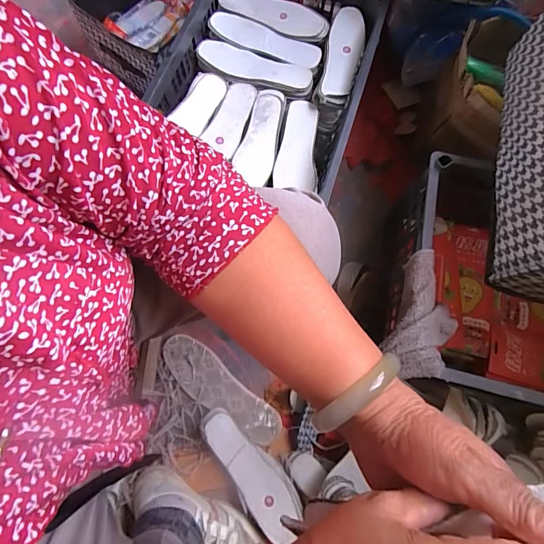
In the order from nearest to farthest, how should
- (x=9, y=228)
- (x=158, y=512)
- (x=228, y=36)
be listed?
(x=9, y=228)
(x=158, y=512)
(x=228, y=36)

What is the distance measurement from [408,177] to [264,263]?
65.7 centimetres

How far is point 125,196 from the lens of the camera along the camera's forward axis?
0.765ft

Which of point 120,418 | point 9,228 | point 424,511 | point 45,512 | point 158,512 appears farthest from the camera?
point 158,512

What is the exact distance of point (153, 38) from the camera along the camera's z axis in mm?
911

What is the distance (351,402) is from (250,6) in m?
0.782

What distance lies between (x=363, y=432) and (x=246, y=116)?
573 millimetres

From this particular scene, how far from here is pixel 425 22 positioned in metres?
0.741

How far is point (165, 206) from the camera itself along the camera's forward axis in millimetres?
256

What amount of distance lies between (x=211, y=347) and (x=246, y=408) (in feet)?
0.437

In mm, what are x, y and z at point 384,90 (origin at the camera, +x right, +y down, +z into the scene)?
(285, -466, 917)

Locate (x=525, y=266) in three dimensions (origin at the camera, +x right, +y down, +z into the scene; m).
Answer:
(0.310, -0.011, 0.476)

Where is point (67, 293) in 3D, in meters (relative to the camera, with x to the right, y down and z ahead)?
(-0.122, 0.011, 0.229)

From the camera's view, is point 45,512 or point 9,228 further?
point 45,512

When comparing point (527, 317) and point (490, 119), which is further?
point (527, 317)

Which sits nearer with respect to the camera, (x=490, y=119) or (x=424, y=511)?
(x=424, y=511)

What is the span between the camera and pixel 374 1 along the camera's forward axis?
65.8 cm

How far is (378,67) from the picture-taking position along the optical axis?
0.896 m

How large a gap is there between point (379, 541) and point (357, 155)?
0.803 meters

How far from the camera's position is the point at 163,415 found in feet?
2.471

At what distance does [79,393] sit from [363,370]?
0.191m

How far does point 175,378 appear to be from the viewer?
2.543 feet

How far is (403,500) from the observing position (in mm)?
233
